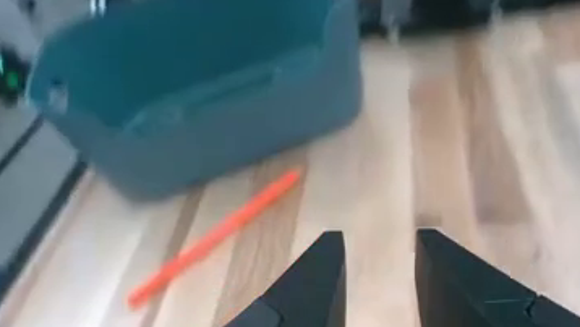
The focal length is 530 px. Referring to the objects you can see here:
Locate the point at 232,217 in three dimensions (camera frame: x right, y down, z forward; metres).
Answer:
(-0.045, 0.043, 0.426)

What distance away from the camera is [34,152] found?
92.84 inches

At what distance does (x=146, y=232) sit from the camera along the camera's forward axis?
0.444m

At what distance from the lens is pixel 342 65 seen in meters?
0.434

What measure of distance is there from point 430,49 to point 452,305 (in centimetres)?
48.9

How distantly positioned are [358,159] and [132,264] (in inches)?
7.82

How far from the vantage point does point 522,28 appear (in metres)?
0.522

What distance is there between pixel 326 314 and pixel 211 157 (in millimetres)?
388

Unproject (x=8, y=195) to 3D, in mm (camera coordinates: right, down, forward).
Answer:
(-1106, 124, 2158)

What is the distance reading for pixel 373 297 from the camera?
33.4cm

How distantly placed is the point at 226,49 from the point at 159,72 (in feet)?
0.242

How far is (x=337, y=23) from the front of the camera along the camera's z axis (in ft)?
1.335

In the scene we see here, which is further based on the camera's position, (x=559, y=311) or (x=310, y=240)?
(x=310, y=240)

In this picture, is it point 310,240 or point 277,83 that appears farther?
point 277,83

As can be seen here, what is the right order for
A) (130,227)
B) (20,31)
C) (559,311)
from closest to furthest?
1. (559,311)
2. (130,227)
3. (20,31)

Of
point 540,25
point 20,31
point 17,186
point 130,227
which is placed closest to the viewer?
point 130,227

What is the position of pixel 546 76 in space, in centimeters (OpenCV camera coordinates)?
(22.9, -7.7, 45.2)

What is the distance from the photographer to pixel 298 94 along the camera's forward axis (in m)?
0.432

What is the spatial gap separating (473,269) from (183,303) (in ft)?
1.050

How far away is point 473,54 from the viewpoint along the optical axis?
510 millimetres

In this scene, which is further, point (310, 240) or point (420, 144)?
point (420, 144)

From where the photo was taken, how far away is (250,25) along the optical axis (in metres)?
0.559

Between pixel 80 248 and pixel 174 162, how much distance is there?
10.7 centimetres
